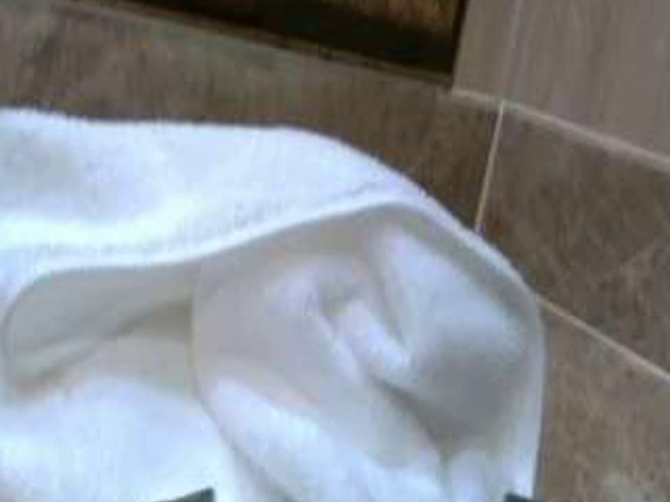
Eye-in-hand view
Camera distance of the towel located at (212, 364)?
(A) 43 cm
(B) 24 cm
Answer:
(B)
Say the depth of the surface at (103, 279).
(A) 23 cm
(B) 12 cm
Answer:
(A)
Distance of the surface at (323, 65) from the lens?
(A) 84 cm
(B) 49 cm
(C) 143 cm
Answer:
(B)
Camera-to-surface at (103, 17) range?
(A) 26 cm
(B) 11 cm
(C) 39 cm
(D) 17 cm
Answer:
(C)
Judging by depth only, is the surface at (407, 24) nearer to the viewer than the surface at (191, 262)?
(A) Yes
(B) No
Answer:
(B)
